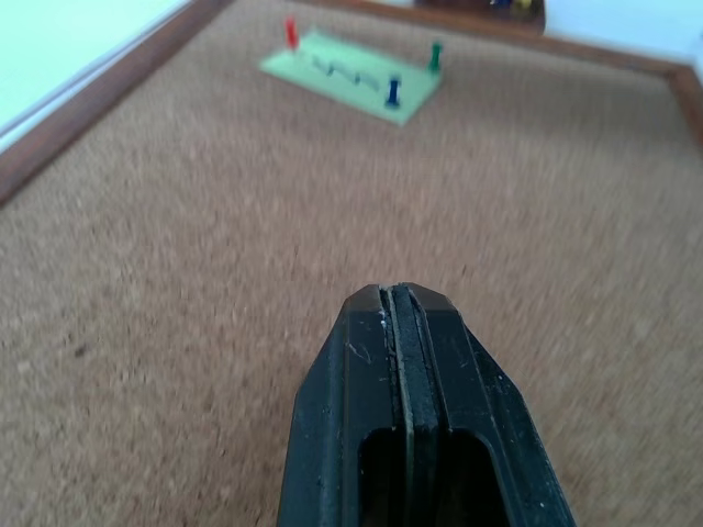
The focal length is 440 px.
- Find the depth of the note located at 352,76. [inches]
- 8.6in.
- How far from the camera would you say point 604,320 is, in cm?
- 14.4cm.
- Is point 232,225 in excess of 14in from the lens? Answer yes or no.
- No.
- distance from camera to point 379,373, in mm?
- 64mm.
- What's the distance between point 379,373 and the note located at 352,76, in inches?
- 7.6in.
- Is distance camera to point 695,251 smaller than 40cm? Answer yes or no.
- Yes.
